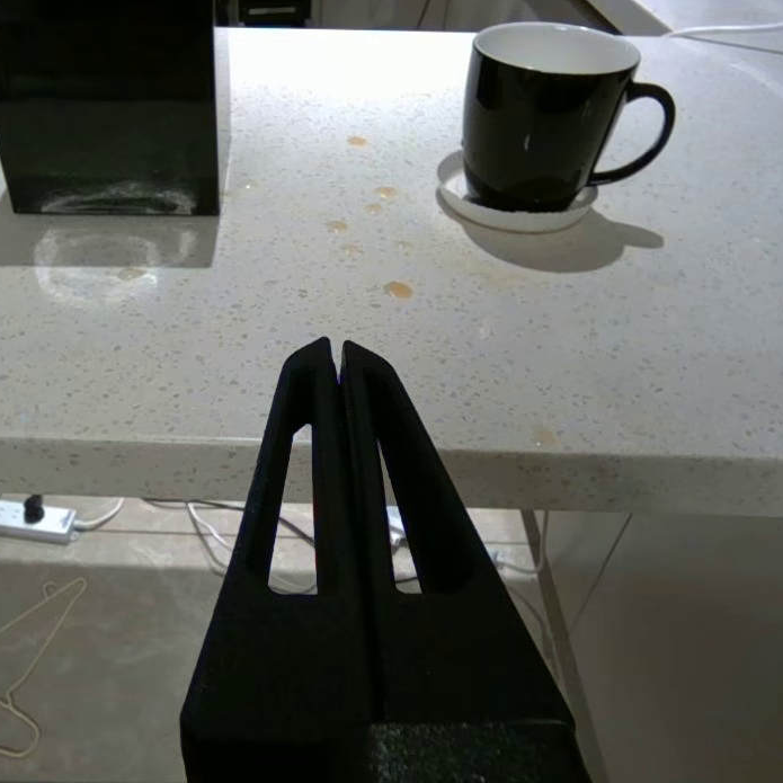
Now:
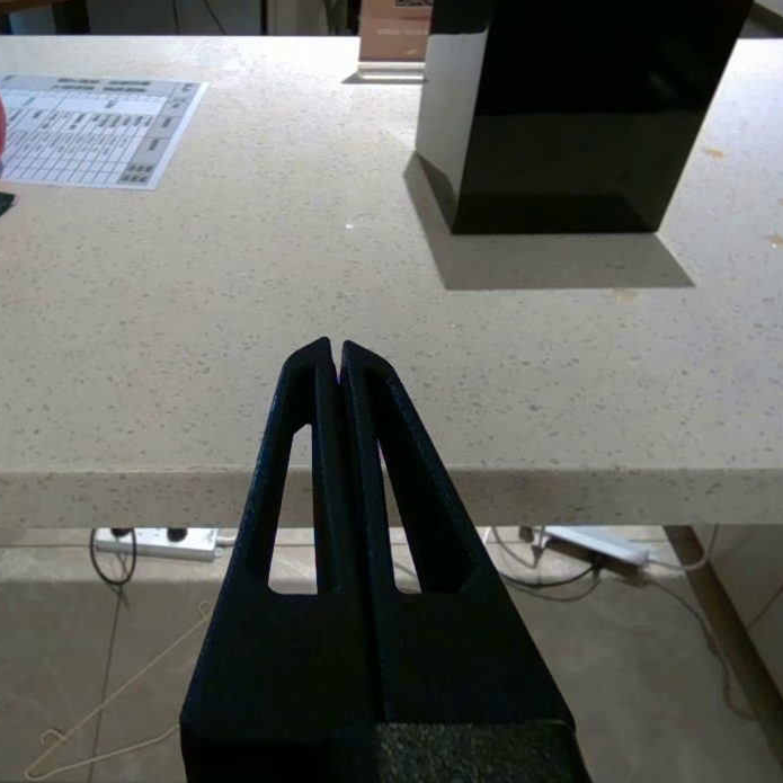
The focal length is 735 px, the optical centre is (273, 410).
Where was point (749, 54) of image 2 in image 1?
hidden
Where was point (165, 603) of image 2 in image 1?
[12, 582]
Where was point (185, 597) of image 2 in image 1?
[33, 578]
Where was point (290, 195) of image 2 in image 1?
out of view
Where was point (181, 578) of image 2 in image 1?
[33, 560]
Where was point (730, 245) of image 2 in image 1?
[286, 229]
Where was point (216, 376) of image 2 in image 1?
out of view
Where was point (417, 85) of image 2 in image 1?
hidden
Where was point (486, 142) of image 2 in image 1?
[4, 122]
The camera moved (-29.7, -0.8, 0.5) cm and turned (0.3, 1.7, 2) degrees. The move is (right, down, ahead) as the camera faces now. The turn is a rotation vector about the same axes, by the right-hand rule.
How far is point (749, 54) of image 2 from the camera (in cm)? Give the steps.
In image 1: hidden, so can't triangulate
Estimated depth: about 73.3 cm
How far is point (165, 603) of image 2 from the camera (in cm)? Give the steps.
In image 1: (12, 582)
Lens distortion: small
Corrected for the turn = (12, 582) rotated by (-0.3, -1.7, -2) degrees = (-7, 597)
Disparity in x = -7 - 165 = -172 px
Pixels from centre = -7 - 273 = -280 px
Depth = (focal length * move right - pixels from centre * move ahead) / disparity = (735 * (-29.7) - (-280) * 0.5) / (-172) = (-21829.5 - (-140)) / (-172) = -21689.5 / (-172) = 126.1 cm
